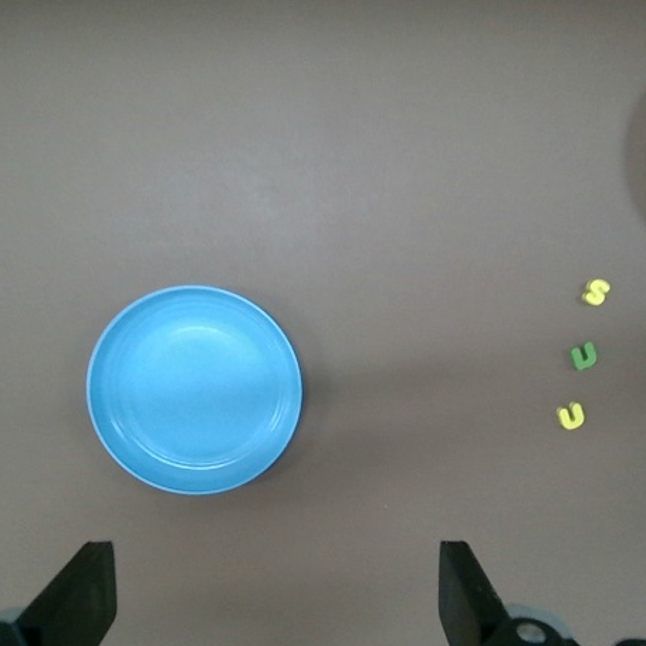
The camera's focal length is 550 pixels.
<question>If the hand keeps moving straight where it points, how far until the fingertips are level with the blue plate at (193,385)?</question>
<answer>Around 363mm forward.</answer>
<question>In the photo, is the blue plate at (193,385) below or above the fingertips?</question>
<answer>In the photo, the blue plate at (193,385) is above the fingertips.</answer>
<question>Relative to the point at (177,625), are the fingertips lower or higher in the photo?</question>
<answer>The fingertips are higher in the photo.</answer>
